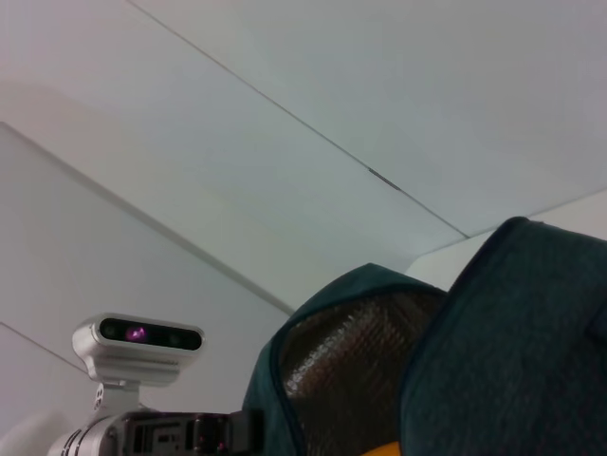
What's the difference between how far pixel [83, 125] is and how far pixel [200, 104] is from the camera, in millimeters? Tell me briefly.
Around 280 millimetres deeper.

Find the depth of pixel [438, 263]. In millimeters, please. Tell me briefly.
Pixel [438, 263] sits about 734 millimetres away.

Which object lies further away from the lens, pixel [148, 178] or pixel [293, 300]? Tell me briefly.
Pixel [293, 300] is further away.

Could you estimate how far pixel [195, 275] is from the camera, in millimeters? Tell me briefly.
Its depth is about 1332 millimetres.

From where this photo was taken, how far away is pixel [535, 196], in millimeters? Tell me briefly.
551 millimetres, roughly.

